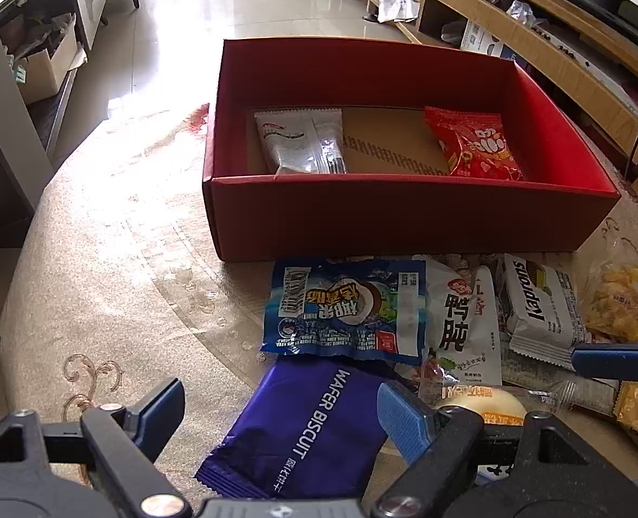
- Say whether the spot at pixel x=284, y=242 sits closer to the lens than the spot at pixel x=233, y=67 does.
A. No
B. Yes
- B
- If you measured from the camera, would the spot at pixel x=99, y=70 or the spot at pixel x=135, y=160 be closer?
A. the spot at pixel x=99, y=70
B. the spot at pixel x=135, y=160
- B
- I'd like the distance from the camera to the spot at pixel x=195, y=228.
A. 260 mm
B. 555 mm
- A
